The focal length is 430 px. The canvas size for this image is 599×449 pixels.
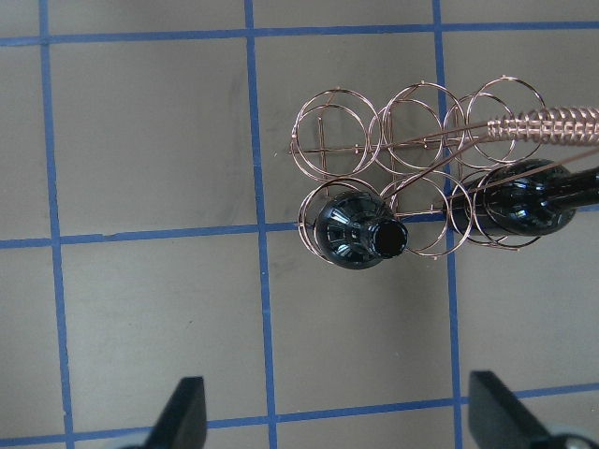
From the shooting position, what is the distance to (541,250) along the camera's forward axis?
0.565 meters

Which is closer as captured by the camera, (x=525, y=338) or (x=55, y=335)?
(x=55, y=335)

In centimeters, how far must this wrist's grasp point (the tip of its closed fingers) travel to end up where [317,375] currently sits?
40.7

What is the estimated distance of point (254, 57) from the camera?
52.9 cm

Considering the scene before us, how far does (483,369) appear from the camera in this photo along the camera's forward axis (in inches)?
22.12

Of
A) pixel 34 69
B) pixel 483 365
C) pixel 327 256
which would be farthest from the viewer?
pixel 483 365

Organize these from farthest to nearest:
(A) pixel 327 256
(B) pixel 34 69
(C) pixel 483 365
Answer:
(C) pixel 483 365 > (B) pixel 34 69 > (A) pixel 327 256

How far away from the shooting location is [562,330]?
570mm

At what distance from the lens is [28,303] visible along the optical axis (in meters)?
0.514

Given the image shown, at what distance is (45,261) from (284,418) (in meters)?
0.349

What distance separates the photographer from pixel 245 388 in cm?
53.7

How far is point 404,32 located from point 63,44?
0.415 meters

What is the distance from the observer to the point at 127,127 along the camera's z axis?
1.703 feet

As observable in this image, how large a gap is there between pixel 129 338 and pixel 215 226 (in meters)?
0.170

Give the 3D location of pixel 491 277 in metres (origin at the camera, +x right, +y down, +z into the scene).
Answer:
(0.242, 0.072, 0.560)

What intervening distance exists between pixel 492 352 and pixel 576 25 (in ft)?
1.450

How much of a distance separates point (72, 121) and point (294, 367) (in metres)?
0.402

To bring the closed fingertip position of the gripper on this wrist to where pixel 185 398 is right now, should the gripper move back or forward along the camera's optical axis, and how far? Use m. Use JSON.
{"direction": "back", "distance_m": 0.031}

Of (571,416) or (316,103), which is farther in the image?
(571,416)

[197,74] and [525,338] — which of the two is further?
[525,338]

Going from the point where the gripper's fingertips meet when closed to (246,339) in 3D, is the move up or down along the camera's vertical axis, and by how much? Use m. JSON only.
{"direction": "down", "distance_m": 0.086}

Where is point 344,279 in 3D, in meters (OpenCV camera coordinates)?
(0.050, 0.073, 0.545)

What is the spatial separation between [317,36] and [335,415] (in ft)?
1.566

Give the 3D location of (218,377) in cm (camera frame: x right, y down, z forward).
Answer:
(-10.7, 19.3, 53.4)

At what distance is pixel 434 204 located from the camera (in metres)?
0.550

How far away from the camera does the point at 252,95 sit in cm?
53.0

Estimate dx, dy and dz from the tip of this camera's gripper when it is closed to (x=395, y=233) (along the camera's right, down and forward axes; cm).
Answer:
(5.0, -5.2, 12.9)
